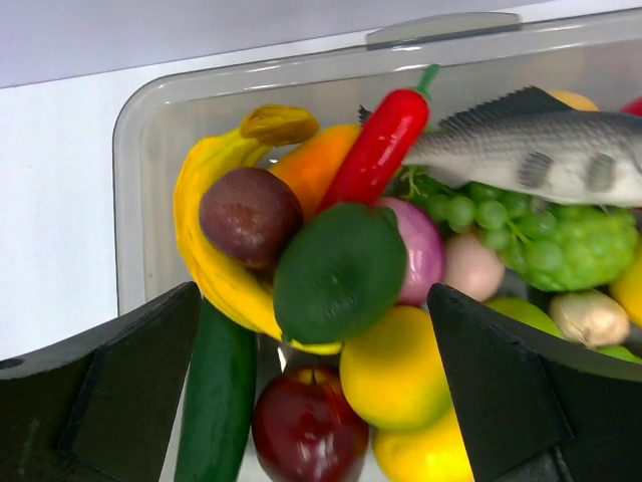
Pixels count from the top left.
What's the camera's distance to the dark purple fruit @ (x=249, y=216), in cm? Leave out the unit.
21.6
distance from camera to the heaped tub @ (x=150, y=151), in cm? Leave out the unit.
26.1
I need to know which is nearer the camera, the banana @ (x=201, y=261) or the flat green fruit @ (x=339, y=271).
flat green fruit
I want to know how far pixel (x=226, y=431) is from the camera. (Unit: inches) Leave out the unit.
9.7
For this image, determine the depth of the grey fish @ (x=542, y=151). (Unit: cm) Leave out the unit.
21.6
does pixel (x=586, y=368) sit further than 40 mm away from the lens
Yes
